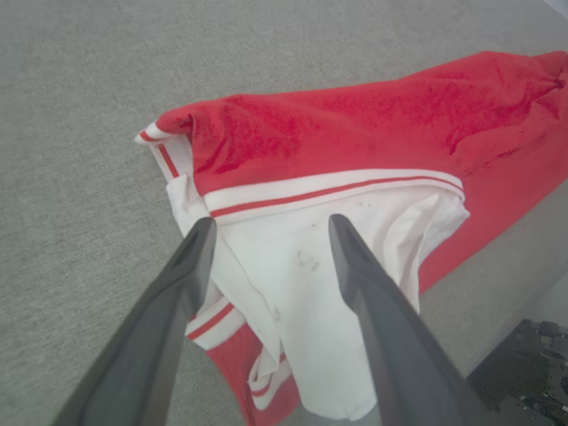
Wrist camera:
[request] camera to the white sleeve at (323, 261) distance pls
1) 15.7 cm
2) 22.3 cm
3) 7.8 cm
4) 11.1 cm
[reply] 1
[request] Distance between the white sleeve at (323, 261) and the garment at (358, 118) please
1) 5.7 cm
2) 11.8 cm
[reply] 2
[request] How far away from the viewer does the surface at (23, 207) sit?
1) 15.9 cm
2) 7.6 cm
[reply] 1
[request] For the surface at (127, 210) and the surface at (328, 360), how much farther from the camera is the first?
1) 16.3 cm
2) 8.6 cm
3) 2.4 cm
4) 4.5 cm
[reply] 3
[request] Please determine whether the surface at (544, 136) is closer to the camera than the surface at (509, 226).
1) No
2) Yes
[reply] 1
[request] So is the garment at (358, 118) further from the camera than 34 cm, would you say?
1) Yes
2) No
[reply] 2
